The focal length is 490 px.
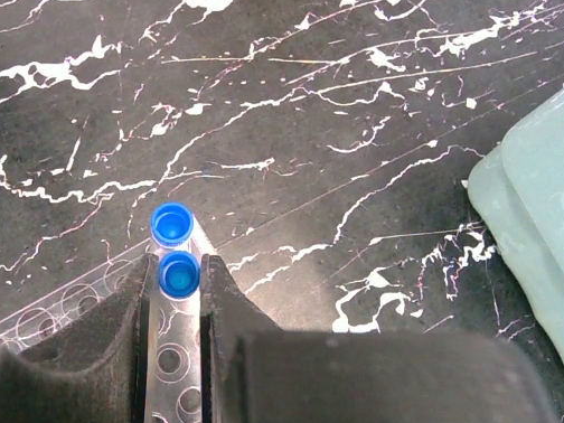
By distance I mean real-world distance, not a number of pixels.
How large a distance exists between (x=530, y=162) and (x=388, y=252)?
73mm

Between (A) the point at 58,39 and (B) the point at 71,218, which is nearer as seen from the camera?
(B) the point at 71,218

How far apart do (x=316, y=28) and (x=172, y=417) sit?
0.710 ft

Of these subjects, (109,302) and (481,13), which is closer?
(109,302)

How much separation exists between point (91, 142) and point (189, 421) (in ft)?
0.456

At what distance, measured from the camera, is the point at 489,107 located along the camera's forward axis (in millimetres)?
289

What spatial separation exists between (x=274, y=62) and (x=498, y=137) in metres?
0.129

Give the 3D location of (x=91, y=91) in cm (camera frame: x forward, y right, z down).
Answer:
(23.8, -9.8, -6.2)

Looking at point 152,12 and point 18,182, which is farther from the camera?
point 152,12

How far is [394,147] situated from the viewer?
0.268 meters

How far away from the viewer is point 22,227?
0.696 feet

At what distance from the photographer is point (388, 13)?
11.52 inches

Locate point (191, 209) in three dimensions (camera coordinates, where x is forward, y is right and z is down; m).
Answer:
(0.233, -0.044, -0.001)

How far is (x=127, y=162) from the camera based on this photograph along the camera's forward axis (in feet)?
0.762

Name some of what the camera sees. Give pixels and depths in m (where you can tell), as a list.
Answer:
- blue cap (178, 275): 0.138 m
- clear well plate (66, 316)

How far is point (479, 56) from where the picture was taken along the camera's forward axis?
298mm

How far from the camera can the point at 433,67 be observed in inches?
11.36

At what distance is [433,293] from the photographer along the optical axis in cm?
25.0
